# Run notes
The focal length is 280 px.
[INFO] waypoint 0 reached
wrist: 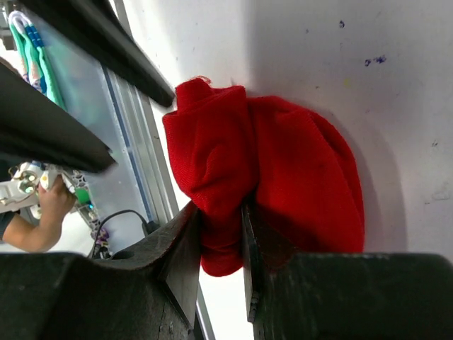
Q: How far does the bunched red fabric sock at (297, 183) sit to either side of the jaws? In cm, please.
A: 3.0 centimetres to the right
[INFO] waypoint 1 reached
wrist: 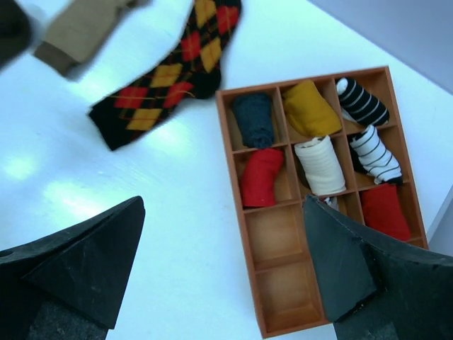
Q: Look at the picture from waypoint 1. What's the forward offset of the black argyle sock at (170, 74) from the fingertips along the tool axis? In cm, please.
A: 30.2 centimetres
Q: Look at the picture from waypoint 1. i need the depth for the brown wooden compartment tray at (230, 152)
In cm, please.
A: 38.9 centimetres
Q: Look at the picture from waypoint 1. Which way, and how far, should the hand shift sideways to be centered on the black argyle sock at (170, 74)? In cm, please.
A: 9.2 centimetres to the left
